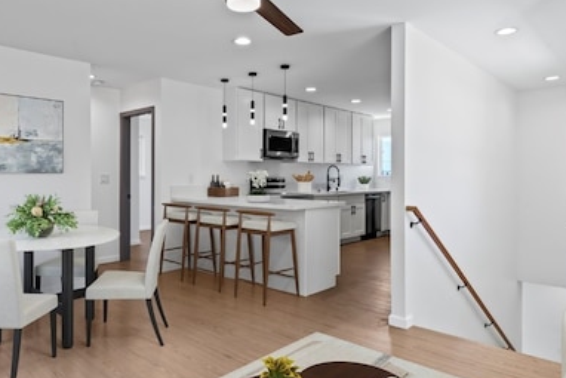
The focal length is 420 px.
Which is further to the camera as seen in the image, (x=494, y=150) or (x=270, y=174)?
(x=270, y=174)

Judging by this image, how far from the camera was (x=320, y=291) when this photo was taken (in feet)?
15.5

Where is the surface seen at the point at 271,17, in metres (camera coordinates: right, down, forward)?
(-0.07, -0.95, 2.29)

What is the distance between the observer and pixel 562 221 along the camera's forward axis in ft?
21.4

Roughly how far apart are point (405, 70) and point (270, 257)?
2535 millimetres

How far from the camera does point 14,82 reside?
4.19 m

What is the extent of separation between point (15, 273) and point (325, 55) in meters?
3.47

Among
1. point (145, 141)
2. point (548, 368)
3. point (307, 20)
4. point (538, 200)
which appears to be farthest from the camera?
point (145, 141)

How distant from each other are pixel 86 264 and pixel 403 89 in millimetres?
2998

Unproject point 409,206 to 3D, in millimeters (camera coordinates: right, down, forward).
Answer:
(1055, 140, 3615)

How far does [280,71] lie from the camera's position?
5223mm

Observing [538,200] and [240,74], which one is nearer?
[240,74]

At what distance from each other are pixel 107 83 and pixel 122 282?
3.68 metres

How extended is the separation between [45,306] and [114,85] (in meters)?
3.99

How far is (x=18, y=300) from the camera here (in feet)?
8.34

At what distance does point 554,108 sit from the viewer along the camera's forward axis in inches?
256

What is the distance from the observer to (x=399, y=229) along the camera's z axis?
11.9 feet

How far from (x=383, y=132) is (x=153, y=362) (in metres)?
7.75

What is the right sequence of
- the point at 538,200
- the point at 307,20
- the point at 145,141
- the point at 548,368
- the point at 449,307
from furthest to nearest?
the point at 145,141
the point at 538,200
the point at 449,307
the point at 307,20
the point at 548,368

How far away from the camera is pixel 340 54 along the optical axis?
446 cm

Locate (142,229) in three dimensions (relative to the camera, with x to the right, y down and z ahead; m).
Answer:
(-2.94, 0.82, 8.81)

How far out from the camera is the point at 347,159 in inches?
337

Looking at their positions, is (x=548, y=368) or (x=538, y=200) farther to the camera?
(x=538, y=200)
